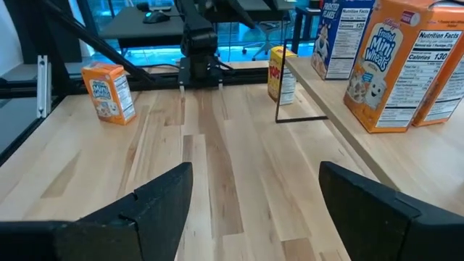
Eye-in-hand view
Compared with 10 cm, is the orange box at (104,75) wider? (Y/N) N
In terms of the image's left and right, which way does the yellow box at (287,96) go to reach the orange box at (104,75)? left
